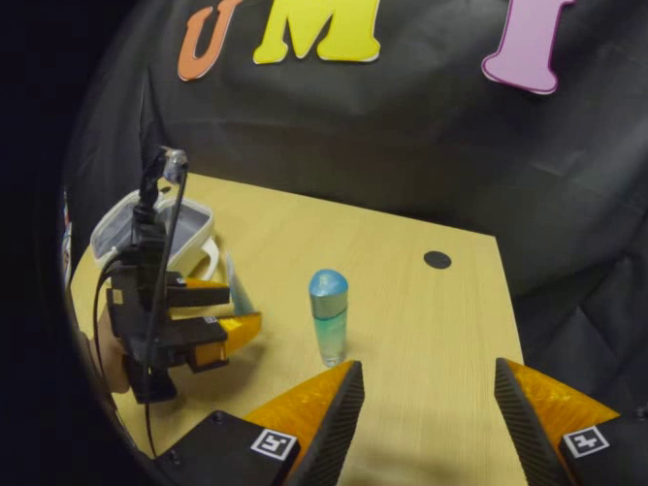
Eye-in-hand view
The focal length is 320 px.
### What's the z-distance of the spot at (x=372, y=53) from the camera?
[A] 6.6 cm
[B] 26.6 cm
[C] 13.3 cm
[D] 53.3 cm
D

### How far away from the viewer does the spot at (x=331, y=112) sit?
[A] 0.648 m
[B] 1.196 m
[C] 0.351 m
A

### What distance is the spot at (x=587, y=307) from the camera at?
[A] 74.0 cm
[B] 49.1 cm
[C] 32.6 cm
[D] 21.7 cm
A

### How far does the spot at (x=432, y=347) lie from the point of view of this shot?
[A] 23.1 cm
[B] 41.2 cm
B

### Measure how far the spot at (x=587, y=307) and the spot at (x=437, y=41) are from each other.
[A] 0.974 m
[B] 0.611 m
A

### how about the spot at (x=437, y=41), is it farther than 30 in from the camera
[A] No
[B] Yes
A

